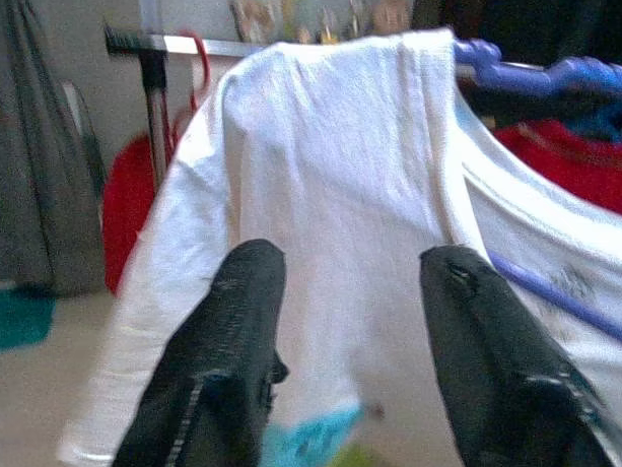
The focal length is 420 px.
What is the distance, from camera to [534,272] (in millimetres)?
186

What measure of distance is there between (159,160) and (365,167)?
0.36 meters

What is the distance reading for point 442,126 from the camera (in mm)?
173

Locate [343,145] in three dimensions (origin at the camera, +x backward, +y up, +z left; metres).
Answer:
(-0.187, 0.040, -0.015)

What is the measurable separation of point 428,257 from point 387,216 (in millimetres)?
97

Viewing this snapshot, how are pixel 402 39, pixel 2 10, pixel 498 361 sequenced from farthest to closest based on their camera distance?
pixel 2 10, pixel 402 39, pixel 498 361

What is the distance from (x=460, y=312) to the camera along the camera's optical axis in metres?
0.08

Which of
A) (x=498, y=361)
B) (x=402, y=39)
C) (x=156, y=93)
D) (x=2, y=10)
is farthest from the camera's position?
(x=2, y=10)

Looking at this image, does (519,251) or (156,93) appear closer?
(519,251)

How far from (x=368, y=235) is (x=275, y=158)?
0.187 feet

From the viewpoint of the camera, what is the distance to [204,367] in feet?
0.20

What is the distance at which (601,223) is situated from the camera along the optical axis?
0.18 metres

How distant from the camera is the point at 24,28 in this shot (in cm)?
107.8

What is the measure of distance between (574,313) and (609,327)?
15 mm

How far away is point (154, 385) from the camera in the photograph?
0.210 feet

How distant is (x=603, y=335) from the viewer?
0.600 feet

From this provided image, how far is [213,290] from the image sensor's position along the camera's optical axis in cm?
7.7

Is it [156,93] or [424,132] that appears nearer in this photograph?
[424,132]

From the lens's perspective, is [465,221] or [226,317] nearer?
[226,317]

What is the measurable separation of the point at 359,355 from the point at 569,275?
4.42 inches

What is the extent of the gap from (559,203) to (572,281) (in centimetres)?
3.7

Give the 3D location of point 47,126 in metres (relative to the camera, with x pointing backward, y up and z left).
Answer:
(-1.136, 0.295, 0.726)

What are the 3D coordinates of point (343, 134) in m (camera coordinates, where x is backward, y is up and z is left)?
(-0.186, 0.045, -0.015)
